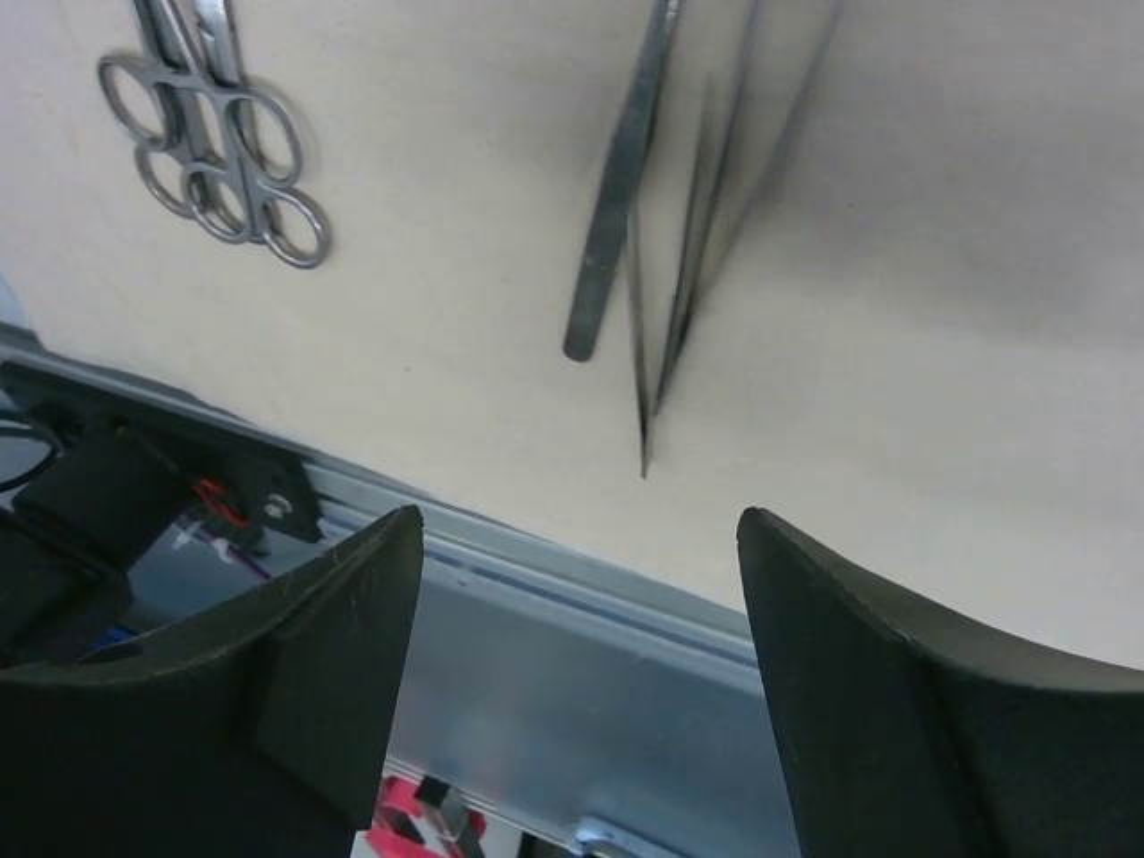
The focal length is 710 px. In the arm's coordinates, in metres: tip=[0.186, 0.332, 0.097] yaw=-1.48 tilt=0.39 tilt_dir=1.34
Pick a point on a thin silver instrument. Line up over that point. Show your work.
Thin silver instrument: at (181, 79)
Spot straight below the gripper: (681, 326)
Offset right in the picture ≈ -0.152 m
Offset up in the picture ≈ 0.054 m
Picture right, in the arm's axes = (cos(yaw), sin(yaw)) = (cos(-1.48), sin(-1.48)) = (0.091, -0.996)
Picture up, in the arm's axes = (-sin(yaw), cos(yaw)) = (0.996, 0.091)
Move = offset right × picture right + offset up × picture up = -0.152 × (0.091, -0.996) + 0.054 × (0.996, 0.091) = (0.040, 0.156) m
Goal = tip + move = (0.186, 0.332) + (0.040, 0.156) = (0.226, 0.488) m
Distance to move = √(0.040² + 0.156²) = 0.161 m
Lined up to begin with (within 0.02 m)? 0.161 ≥ 0.02, so no
